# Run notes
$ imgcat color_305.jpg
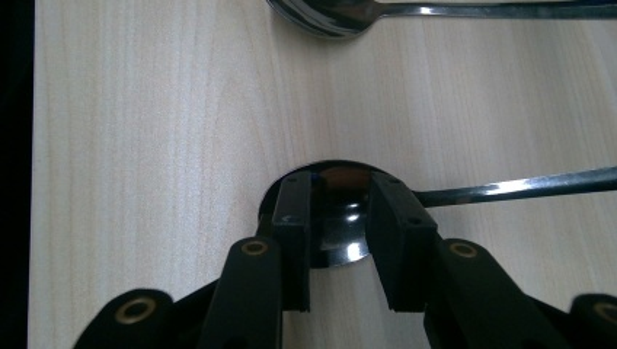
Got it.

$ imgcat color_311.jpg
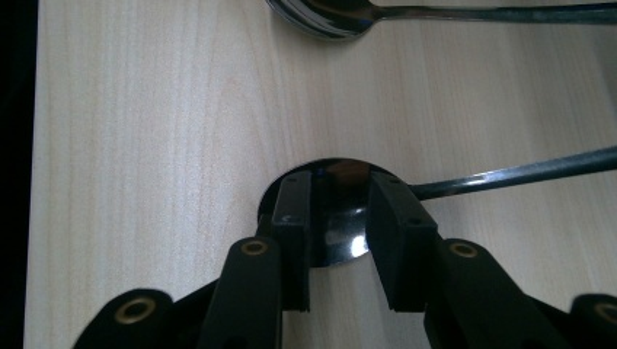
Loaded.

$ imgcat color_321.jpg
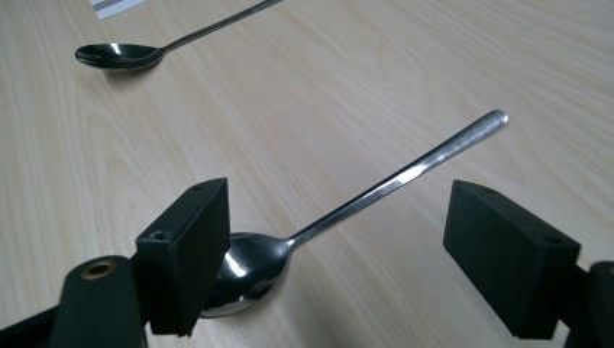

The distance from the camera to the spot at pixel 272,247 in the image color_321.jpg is 14 cm.
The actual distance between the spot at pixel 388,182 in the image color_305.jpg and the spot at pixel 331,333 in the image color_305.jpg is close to 6 cm.
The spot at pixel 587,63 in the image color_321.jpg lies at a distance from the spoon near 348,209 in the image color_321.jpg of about 17 cm.
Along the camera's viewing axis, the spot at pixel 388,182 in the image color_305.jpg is 9 cm out.
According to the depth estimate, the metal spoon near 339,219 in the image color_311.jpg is 10 cm from the camera.
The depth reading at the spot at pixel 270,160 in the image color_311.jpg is 11 cm.
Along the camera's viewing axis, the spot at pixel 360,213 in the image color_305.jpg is 10 cm out.
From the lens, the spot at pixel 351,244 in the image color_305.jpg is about 10 cm away.
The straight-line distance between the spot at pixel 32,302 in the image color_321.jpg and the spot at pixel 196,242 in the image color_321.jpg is 13 cm.
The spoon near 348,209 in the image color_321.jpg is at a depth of 15 cm.
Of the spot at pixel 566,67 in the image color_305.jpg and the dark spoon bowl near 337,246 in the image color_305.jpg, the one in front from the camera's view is the dark spoon bowl near 337,246 in the image color_305.jpg.
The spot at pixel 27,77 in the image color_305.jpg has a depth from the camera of 11 cm.
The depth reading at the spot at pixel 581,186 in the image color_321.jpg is 15 cm.
